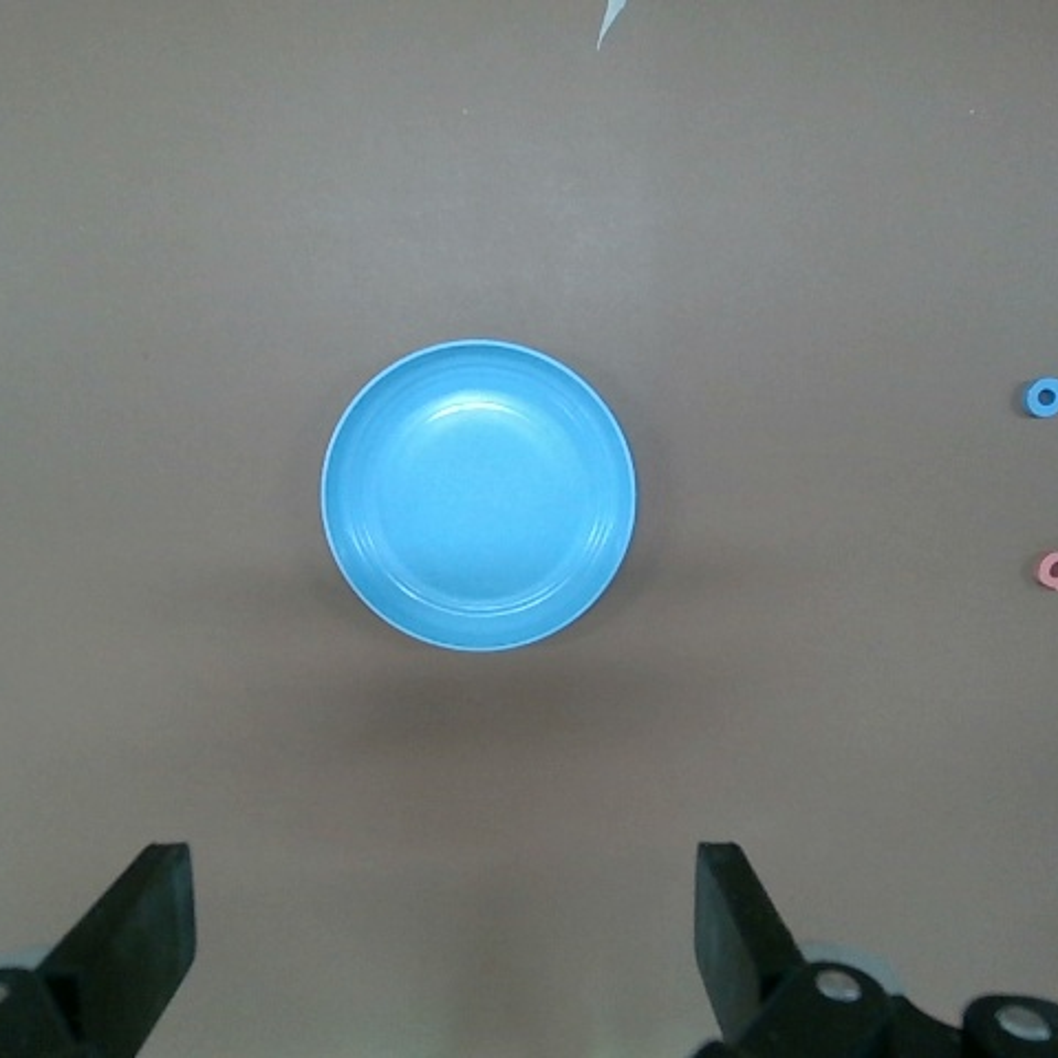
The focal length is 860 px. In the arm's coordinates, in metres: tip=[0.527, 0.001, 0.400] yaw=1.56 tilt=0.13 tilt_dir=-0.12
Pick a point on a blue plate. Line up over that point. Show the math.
Blue plate: at (477, 472)
Spot straight below the gripper: (493, 504)
Error right in the picture ≈ -0.010 m
Error up in the picture ≈ 0.021 m
Picture right, in the arm's axes = (cos(yaw), sin(yaw)) = (cos(1.56), sin(1.56)) = (0.011, 1.000)
Picture up, in the arm's axes = (-sin(yaw), cos(yaw)) = (-1.000, 0.011)
Move = error right × picture right + error up × picture up = -0.010 × (0.011, 1.000) + 0.021 × (-1.000, 0.011) = (-0.021, -0.010) m
Goal = tip + move = (0.527, 0.001) + (-0.021, -0.010) = (0.506, -0.009) m
Length of the move = √((-0.021)² + (-0.010)²) = 0.023 m
Lined up before moving (within 0.02 m)? 0.023 ≥ 0.02, so no
